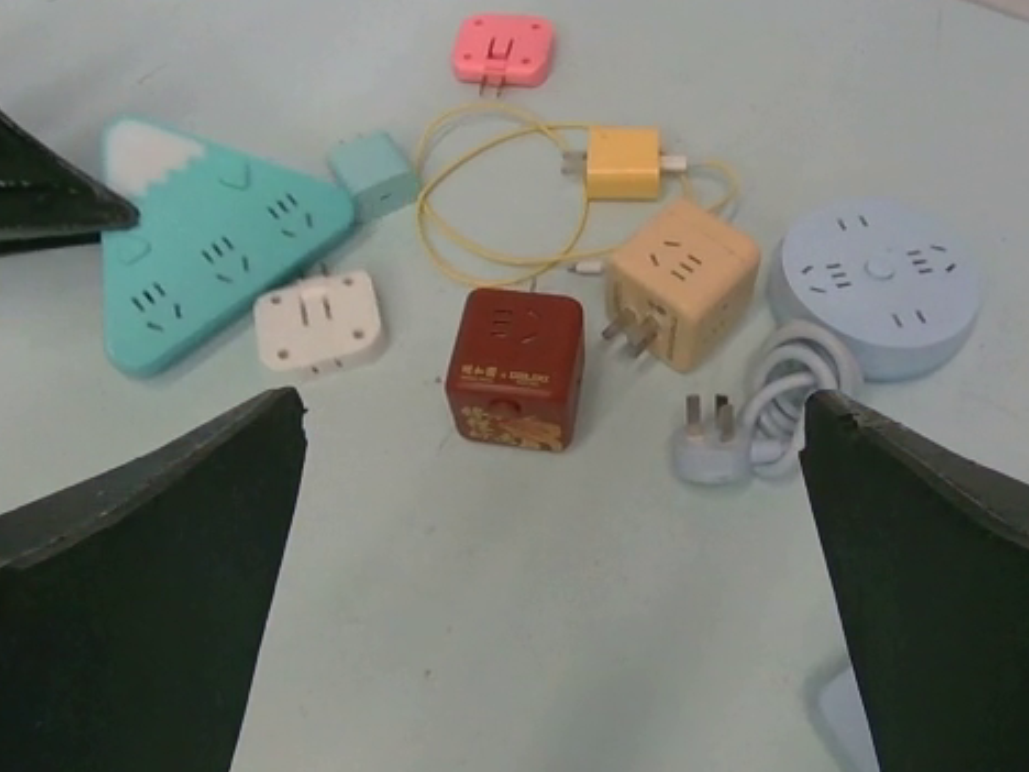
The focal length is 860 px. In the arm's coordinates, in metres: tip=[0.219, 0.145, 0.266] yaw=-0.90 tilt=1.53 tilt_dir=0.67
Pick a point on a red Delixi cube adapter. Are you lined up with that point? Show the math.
Red Delixi cube adapter: pixel (515, 361)
Spot straight below the gripper: (587, 717)
Gap right in the image ≈ -0.027 m
Gap up in the image ≈ 0.136 m
Image right, in the arm's axes = (cos(yaw), sin(yaw)) = (cos(-0.90), sin(-0.90)) = (0.622, -0.783)
Image up, in the arm's axes = (-sin(yaw), cos(yaw)) = (0.783, 0.622)
Move = gap right × image right + gap up × image up = -0.027 × (0.622, -0.783) + 0.136 × (0.783, 0.622) = (0.090, 0.106) m
New position = tip + move = (0.219, 0.145) + (0.090, 0.106) = (0.309, 0.251) m
Distance to move = √(0.090² + 0.106²) = 0.139 m
Lined up (within 0.02 m)? 0.139 ≥ 0.02, so no
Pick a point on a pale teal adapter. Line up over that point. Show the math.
Pale teal adapter: pixel (231, 225)
Spot straight below the gripper: (587, 717)
Gap right in the image ≈ -0.186 m
Gap up in the image ≈ 0.239 m
Image right, in the arm's axes = (cos(yaw), sin(yaw)) = (cos(-0.90), sin(-0.90)) = (0.622, -0.783)
Image up, in the arm's axes = (-sin(yaw), cos(yaw)) = (0.783, 0.622)
Move = gap right × image right + gap up × image up = -0.186 × (0.622, -0.783) + 0.239 × (0.783, 0.622) = (0.071, 0.294) m
New position = tip + move = (0.219, 0.145) + (0.071, 0.294) = (0.290, 0.439) m
Distance to move = √(0.071² + 0.294²) = 0.302 m
Lined up before moving (within 0.02 m)? 0.302 ≥ 0.02, so no
